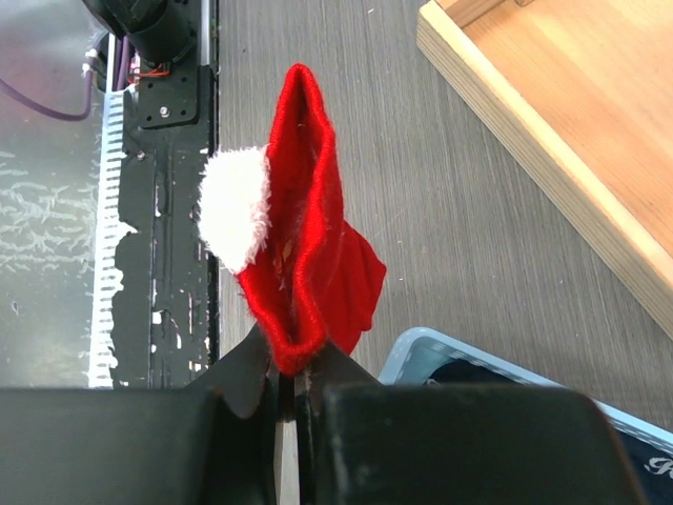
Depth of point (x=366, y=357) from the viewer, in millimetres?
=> About 403 millimetres
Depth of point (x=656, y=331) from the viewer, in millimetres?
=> About 379 millimetres
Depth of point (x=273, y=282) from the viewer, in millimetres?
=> About 93 millimetres
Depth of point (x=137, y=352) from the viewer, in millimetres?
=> About 429 millimetres
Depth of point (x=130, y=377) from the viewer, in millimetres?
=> About 425 millimetres
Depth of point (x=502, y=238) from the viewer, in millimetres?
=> About 411 millimetres
